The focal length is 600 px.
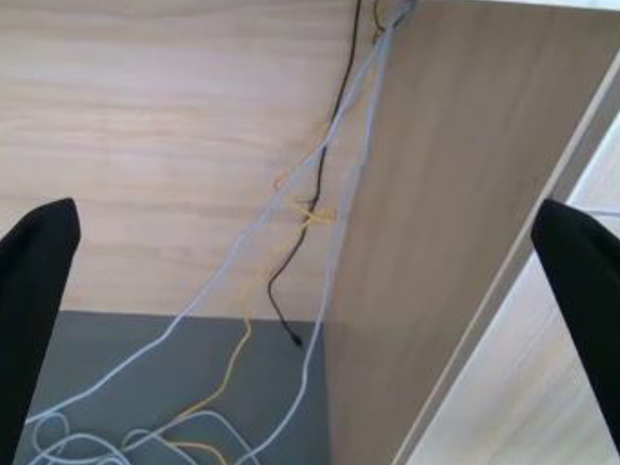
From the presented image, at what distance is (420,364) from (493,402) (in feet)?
0.299

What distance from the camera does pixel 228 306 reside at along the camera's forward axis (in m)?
1.212

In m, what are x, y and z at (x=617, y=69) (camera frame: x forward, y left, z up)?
(0.326, -0.159, 0.084)

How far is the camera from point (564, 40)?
381mm

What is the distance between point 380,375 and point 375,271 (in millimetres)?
141

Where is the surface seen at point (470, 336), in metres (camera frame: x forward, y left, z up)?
(0.497, -0.129, -0.085)

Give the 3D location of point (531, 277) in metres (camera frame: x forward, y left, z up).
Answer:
(0.420, -0.150, -0.031)

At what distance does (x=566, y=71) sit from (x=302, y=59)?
0.509 meters

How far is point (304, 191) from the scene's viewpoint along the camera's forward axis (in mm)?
1002

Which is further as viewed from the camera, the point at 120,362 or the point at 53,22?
the point at 120,362

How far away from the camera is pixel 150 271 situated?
3.735 feet

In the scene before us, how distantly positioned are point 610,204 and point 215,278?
34.46 inches

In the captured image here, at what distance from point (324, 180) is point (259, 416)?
0.459 m

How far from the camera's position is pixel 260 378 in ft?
3.801

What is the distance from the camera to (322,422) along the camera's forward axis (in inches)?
44.02

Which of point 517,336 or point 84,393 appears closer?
point 517,336

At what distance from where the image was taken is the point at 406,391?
65.4 cm

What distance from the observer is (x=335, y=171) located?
971mm

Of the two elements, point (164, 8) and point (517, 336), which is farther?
point (164, 8)

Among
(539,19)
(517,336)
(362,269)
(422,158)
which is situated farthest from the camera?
(362,269)

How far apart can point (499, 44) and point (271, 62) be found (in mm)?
420

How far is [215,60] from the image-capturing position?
0.837m

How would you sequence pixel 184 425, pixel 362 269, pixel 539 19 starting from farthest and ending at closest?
pixel 184 425 > pixel 362 269 > pixel 539 19
